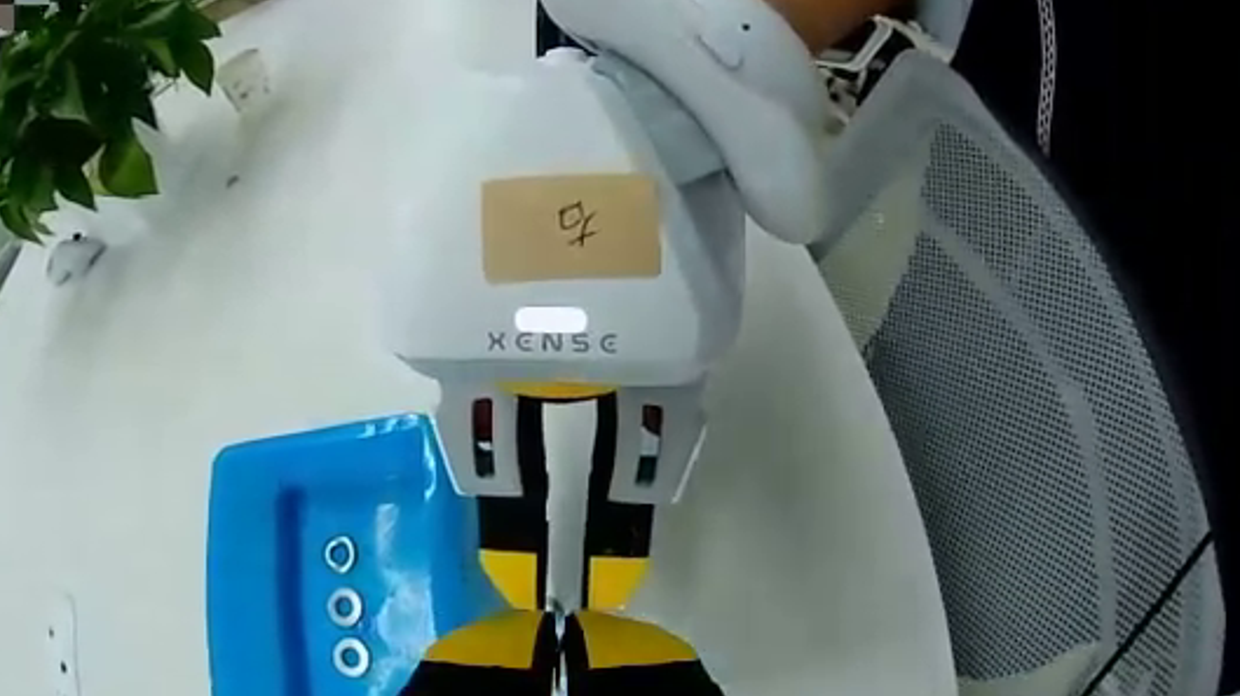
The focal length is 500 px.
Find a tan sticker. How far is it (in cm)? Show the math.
Position in the image: (554, 228)
Edges: (484, 231), (657, 224)
Apparent size = √((657 − 484)² + (231 − 224)²) = 173 px
True size ≈ 2.5 cm
Distance from the camera = focal length × true size / apparent size = 500 × 2.5 / 173 = 7.2 cm
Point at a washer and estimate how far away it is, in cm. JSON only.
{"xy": [350, 666], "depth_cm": 19.7}
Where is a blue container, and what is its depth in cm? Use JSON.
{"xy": [366, 481], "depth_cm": 23.7}
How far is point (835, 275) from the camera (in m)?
0.316
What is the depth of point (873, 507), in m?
0.215
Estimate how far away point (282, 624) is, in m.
0.204
